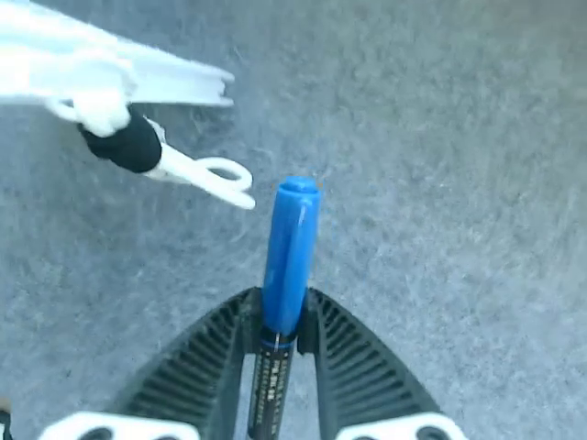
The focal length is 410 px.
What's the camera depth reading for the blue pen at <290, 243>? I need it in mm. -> approximately 115 mm
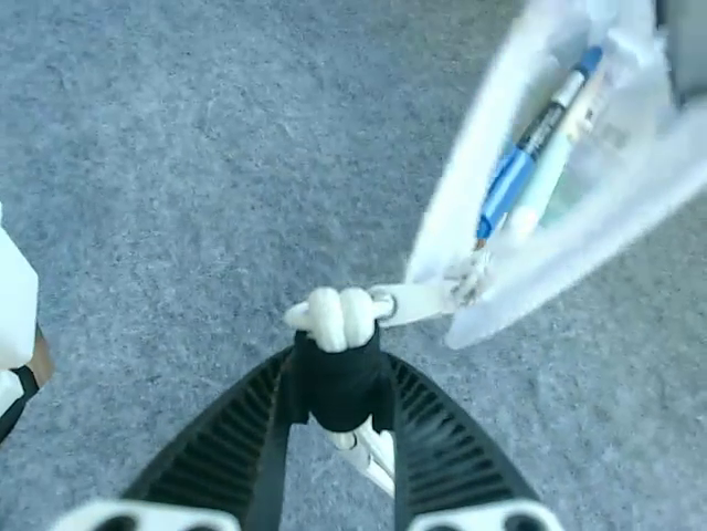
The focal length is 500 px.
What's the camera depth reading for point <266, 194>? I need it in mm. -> approximately 282 mm
